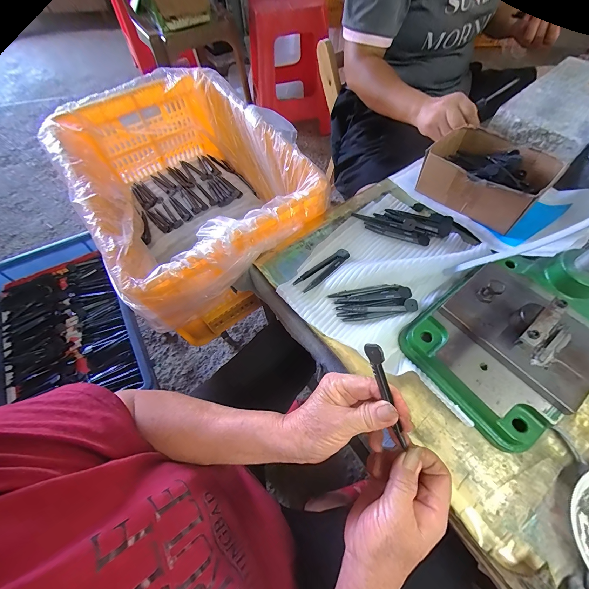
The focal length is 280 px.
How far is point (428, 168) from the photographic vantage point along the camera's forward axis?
435mm

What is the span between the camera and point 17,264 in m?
0.590

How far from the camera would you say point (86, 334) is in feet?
1.882

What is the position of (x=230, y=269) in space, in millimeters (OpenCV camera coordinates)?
(-94, -37, 408)

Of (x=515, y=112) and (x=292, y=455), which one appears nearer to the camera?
(x=292, y=455)

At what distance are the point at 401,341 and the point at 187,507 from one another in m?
0.279

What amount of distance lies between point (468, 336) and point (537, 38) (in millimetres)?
608

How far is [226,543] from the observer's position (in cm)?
23.7

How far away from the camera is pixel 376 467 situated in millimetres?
258

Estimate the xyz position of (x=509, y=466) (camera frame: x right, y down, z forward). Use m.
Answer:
(0.221, 0.176, 0.288)

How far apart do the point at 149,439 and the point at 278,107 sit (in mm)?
1315

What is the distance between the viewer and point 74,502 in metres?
0.173

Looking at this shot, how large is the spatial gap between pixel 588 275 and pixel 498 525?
0.954 ft

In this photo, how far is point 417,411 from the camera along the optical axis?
31.3cm

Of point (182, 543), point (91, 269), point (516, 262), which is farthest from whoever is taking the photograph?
point (91, 269)

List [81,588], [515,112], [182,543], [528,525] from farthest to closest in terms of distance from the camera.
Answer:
[515,112], [528,525], [182,543], [81,588]

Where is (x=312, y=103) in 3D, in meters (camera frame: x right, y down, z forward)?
(0.082, -0.887, 1.297)

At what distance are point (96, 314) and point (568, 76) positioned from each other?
3.244 feet

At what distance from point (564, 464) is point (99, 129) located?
85.6cm

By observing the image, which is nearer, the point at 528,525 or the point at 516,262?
the point at 528,525

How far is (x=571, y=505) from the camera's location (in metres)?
0.265

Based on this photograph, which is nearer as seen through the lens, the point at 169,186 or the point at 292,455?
the point at 292,455

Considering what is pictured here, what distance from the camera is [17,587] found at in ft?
0.429
